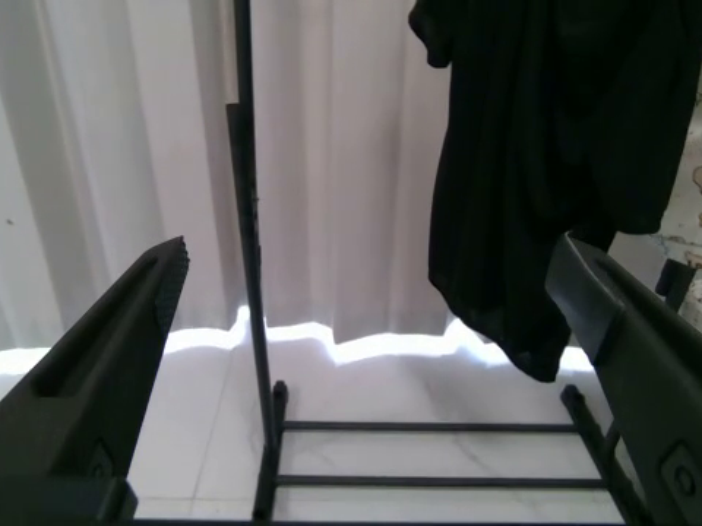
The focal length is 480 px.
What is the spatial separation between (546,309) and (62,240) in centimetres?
108.7

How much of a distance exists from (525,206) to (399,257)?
54.5 centimetres

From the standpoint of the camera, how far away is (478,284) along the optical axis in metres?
0.790

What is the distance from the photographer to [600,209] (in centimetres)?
61.8

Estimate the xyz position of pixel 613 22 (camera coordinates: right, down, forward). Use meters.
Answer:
(0.291, -0.267, 0.534)

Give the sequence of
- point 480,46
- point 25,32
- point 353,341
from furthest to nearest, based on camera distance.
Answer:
point 353,341 > point 25,32 > point 480,46

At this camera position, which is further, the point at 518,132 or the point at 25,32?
the point at 25,32

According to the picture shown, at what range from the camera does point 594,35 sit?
54.8 cm

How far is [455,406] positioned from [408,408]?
0.111 metres

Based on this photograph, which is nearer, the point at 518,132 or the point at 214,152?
the point at 518,132

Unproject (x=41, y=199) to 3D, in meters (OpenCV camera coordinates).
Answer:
(-0.733, -0.151, 1.089)

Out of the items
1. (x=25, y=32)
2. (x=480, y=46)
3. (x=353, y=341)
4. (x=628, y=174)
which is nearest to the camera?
(x=628, y=174)

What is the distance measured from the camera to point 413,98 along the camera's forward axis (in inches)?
39.41

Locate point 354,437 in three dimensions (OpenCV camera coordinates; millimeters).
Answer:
(9, 382, 1036)

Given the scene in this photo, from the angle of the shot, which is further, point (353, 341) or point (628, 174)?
point (353, 341)

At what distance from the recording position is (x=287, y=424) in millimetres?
1045

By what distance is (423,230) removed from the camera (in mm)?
1155

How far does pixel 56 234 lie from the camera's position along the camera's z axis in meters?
1.120

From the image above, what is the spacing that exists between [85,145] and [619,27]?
1013 mm

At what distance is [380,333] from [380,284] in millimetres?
160

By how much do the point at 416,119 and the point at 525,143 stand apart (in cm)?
42.1

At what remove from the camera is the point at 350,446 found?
1014 millimetres

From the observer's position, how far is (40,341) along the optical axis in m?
1.235
